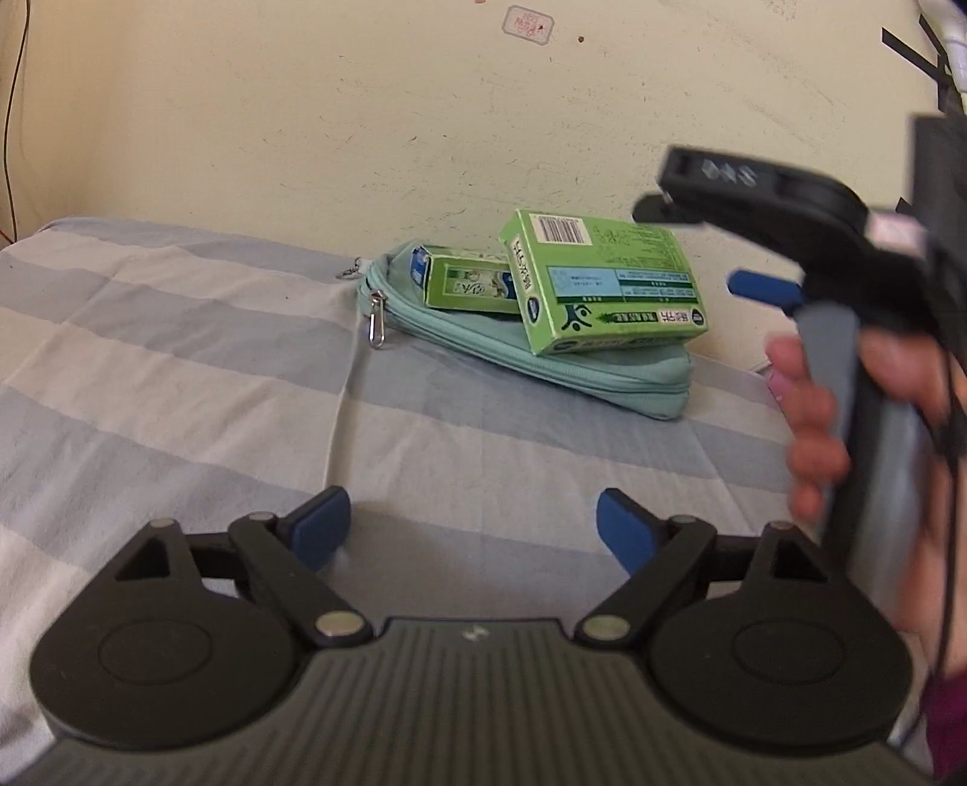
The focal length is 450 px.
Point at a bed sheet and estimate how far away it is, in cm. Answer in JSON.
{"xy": [181, 375], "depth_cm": 18.0}
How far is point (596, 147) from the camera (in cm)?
28.9
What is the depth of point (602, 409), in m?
0.251
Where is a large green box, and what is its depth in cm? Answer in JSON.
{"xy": [604, 289], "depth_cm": 23.3}
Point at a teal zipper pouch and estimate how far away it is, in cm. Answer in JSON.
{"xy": [544, 363], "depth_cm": 23.7}
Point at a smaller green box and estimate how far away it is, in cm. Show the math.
Position in the image: (469, 283)
Opposite edges: (462, 310), (467, 252)
Apparent span = sqrt((467 - 462)**2 + (310 - 252)**2) = 58 px
Actual span ~ 3.3 cm
Distance = focal length * actual span / apparent span = 450 * 3.3 / 58 = 25.6 cm
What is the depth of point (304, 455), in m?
0.167
